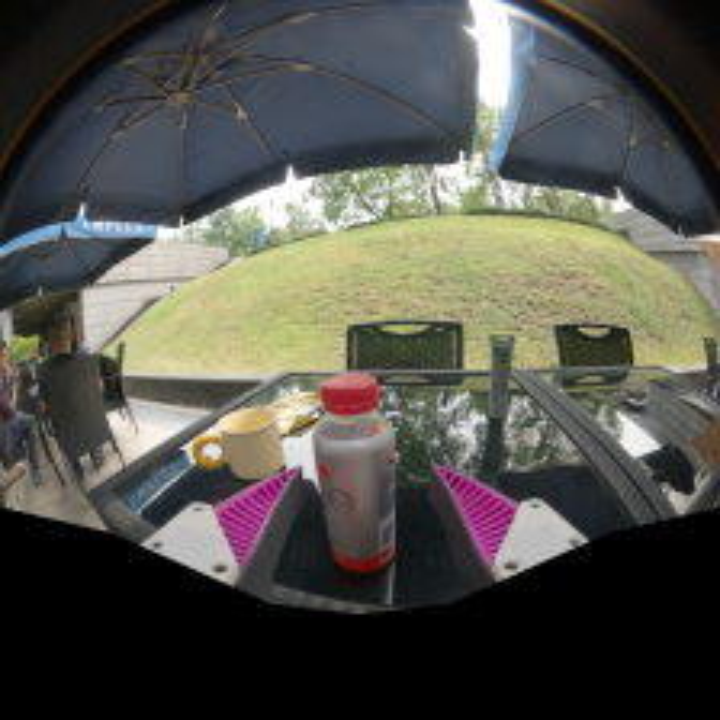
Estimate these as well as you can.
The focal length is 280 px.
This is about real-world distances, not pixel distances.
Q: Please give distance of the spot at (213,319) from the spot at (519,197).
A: around 6164 millimetres
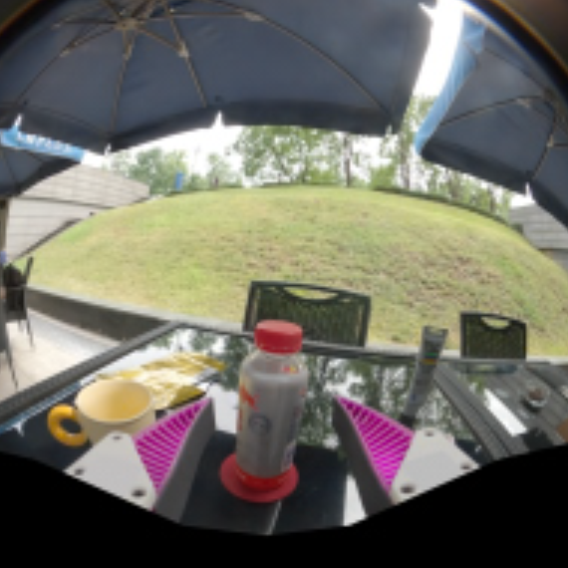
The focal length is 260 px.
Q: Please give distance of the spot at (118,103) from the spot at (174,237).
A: around 2968 millimetres
